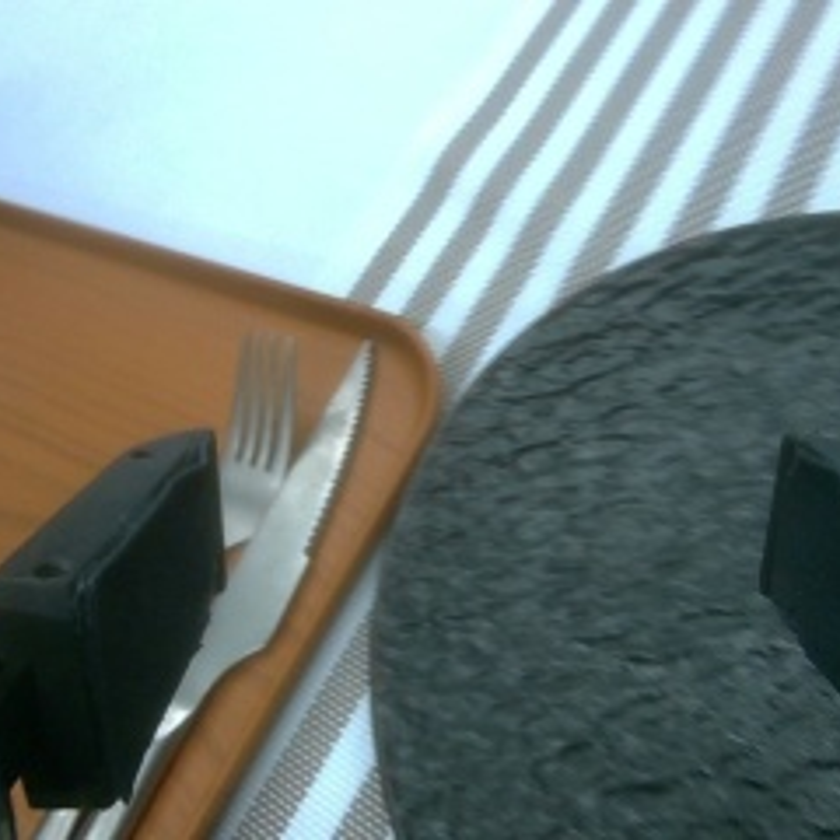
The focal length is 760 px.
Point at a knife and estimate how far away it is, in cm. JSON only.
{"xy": [250, 603], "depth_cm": 20.5}
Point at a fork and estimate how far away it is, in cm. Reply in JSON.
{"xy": [260, 425], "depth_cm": 22.8}
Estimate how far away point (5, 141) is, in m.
0.38
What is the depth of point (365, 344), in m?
0.24
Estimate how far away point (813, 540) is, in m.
0.08
